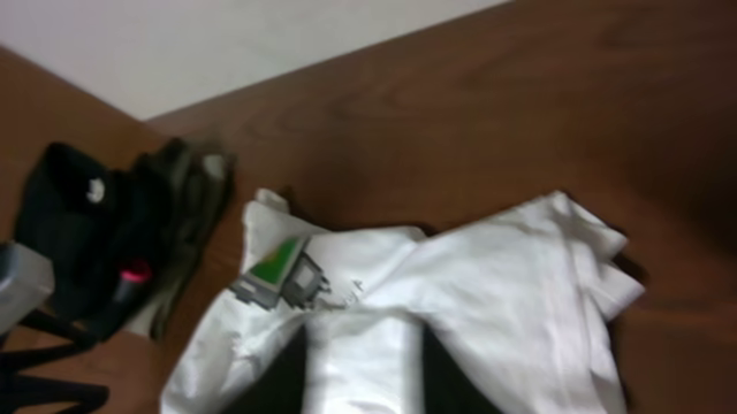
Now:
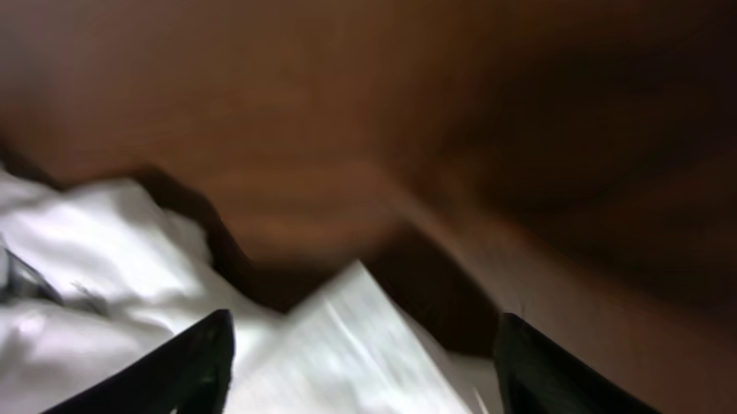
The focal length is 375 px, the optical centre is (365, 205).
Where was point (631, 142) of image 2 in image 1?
[722, 275]
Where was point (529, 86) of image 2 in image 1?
[659, 235]
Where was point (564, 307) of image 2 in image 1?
[675, 361]
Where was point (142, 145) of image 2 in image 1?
[393, 220]
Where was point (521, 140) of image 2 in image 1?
[652, 263]
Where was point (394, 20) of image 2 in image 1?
[578, 186]
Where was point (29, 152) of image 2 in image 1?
[306, 209]
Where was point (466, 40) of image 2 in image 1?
[622, 205]
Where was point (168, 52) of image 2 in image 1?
[424, 173]
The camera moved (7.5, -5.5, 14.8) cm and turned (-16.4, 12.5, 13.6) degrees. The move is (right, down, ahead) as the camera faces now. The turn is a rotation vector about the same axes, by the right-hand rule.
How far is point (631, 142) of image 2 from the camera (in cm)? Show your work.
In image 1: (722, 275)
Lens distortion: small
Without the rotation = (722, 275) rotated by (16.4, -12.5, -13.6) degrees = (589, 100)
Shift in x = 589 - 631 = -42 px
Pixels from centre = 589 - 365 = 224 px
Depth = (focal length × move right - pixels from centre × move ahead) / shift = (375 × 7.5 - 224 × 14.8) / (-42) = (2812.5 - 3315.2) / (-42) = -502.7 / (-42) = 12.0 cm
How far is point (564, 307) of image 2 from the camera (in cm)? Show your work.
In image 1: (675, 361)
Lens distortion: small
Without the rotation = (675, 361) rotated by (16.4, -12.5, -13.6) degrees = (558, 180)
Shift in y = 180 - 307 = -127 px
Pixels from centre = 180 - 205 = -25 px
Depth = (focal length × move down - pixels from centre × move ahead) / shift = (375 × (-5.5) - (-25) × 14.8) / (-127) = (-2062.5 - (-370)) / (-127) = -1692.5 / (-127) = 13.3 cm
